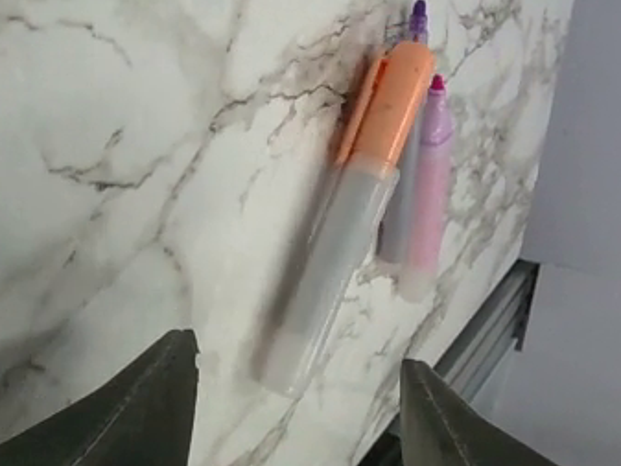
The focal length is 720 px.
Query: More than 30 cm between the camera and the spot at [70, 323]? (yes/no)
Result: no
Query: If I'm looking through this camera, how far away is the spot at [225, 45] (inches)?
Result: Around 6.7 in.
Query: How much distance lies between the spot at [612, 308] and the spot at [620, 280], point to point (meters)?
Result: It's about 0.028 m.
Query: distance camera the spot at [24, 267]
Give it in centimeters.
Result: It's roughly 13.4 cm from the lens.
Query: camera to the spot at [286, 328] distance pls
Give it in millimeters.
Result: Close to 236 mm.
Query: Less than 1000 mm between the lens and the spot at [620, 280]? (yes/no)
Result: yes
